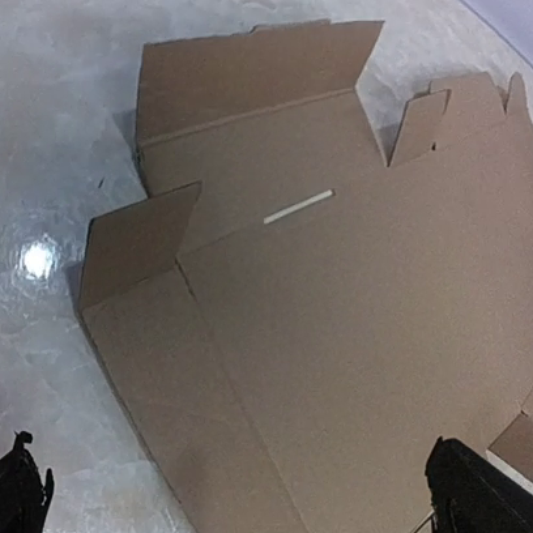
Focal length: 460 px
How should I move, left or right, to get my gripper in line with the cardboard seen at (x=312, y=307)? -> Right.
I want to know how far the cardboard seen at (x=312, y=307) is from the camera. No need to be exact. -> Roughly 0.27m.
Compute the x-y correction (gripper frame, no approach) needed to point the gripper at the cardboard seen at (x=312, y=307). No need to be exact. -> 0.05m to the right; 0.07m down.
